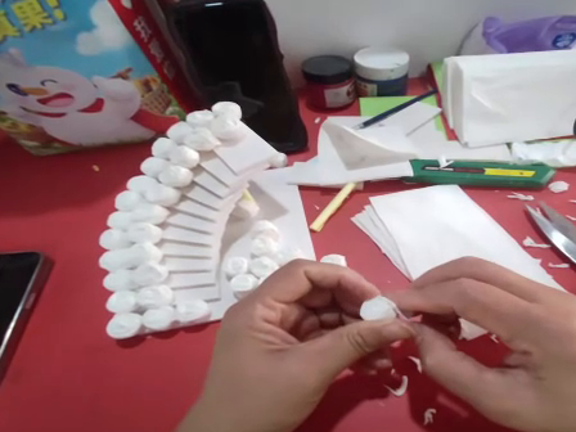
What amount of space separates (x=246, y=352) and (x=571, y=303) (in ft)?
0.489

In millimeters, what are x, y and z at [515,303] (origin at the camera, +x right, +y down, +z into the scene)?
(94, 48, 149)

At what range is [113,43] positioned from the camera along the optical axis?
1.145 feet

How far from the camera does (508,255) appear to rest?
10.86 inches

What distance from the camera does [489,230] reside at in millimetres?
297

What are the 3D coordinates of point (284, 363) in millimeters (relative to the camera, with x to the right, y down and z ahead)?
(-1, 90, 182)

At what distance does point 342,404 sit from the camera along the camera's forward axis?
23.3 centimetres

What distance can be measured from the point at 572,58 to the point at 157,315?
1.455ft

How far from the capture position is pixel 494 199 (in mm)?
323

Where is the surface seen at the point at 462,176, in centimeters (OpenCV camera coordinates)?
(15.6, -4.7, 33.6)

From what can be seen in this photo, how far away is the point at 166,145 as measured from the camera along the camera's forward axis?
31.9 centimetres

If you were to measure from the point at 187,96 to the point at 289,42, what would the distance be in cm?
13.9

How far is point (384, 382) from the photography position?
23.5cm

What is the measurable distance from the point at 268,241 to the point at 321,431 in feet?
0.557

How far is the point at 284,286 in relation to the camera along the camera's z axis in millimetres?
200

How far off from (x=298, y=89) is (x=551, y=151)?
0.279 m

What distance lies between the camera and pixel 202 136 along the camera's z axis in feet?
1.004
